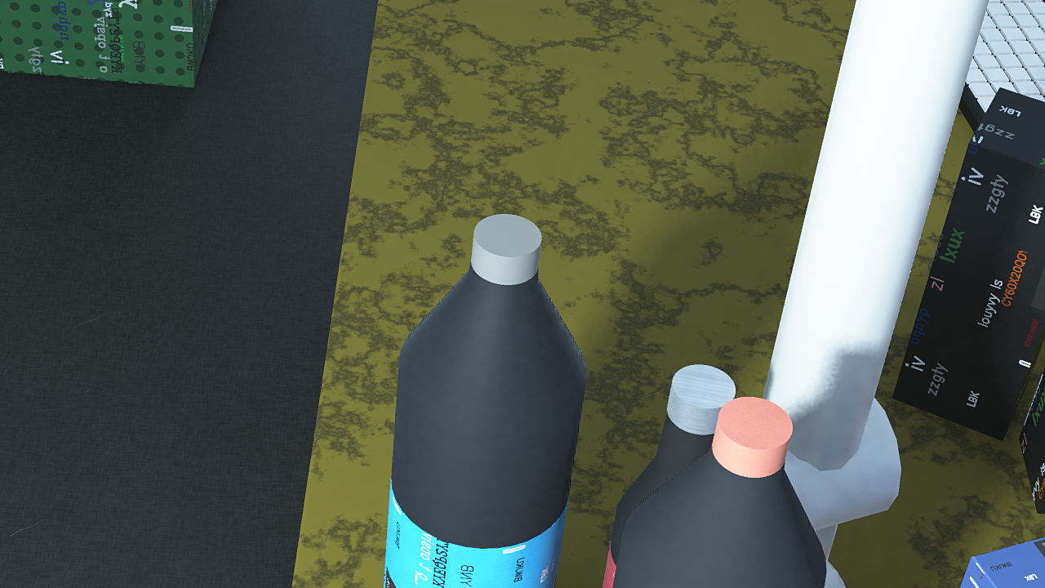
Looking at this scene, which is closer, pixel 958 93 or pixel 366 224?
pixel 958 93

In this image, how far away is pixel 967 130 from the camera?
1.483m

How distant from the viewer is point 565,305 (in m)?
1.282

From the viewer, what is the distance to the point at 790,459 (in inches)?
37.66

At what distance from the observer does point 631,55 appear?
1520 mm

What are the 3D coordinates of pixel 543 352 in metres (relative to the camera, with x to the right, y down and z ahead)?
(0.009, 0.026, 0.854)

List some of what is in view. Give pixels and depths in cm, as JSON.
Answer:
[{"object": "bottle", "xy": [486, 426], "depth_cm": 85.3}]

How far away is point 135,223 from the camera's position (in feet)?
7.434

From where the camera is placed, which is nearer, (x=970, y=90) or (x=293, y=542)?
(x=970, y=90)

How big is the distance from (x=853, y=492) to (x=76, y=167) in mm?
1563

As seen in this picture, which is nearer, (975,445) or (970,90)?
(975,445)

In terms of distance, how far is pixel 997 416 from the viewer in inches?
47.61

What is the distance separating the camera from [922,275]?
1341 mm

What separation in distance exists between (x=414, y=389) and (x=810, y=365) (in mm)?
196

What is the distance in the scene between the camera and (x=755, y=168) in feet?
4.657

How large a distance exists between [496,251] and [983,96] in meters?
0.776

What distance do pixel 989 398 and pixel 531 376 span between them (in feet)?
1.501

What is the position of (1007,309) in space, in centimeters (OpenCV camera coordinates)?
(29.5, 0.9, 116.0)
